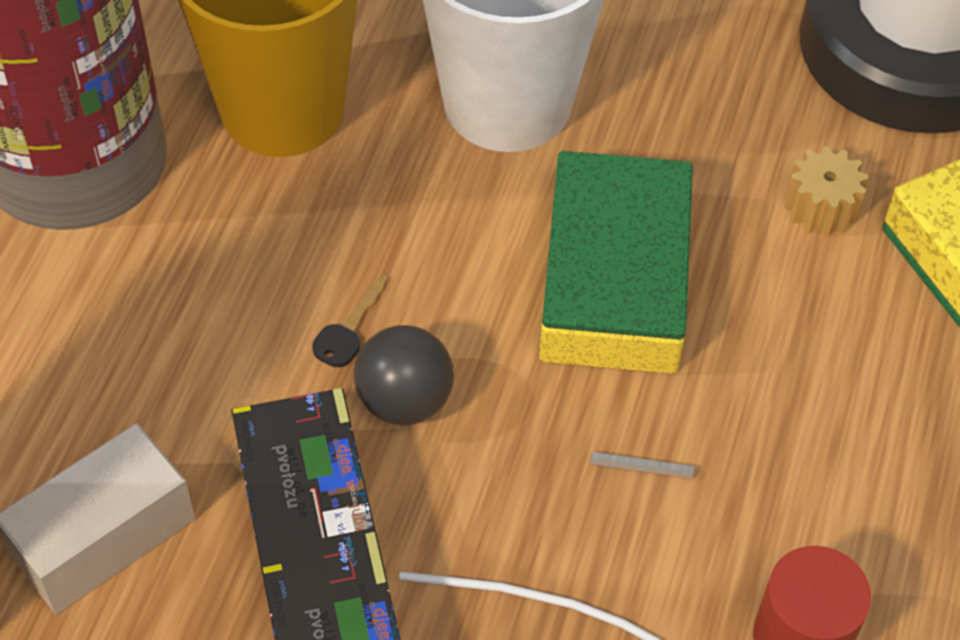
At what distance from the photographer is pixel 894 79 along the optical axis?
863mm

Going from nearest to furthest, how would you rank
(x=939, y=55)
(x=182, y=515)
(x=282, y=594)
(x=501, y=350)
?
(x=282, y=594), (x=182, y=515), (x=501, y=350), (x=939, y=55)

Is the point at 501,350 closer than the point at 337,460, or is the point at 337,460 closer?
the point at 337,460

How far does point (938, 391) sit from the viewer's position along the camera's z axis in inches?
31.80

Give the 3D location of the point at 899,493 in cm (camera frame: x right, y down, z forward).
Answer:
(17.8, 7.4, 77.9)

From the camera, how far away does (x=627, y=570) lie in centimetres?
75.7

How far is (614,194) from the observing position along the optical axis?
2.698ft

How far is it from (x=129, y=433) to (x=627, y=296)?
8.59 inches

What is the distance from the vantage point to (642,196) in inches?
32.36

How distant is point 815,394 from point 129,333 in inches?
11.98

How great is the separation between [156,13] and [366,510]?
0.32m

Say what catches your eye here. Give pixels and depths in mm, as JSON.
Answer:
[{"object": "cylinder", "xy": [813, 597], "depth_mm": 705}, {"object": "ball", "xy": [403, 375], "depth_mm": 761}]

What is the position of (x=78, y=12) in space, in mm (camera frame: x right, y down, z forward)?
(-162, -124, 743)

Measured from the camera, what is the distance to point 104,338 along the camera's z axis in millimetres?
816

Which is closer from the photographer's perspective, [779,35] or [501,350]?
[501,350]

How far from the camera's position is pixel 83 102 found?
78.3cm

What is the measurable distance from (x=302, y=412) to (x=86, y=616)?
0.12 meters

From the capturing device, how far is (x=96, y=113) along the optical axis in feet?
2.60
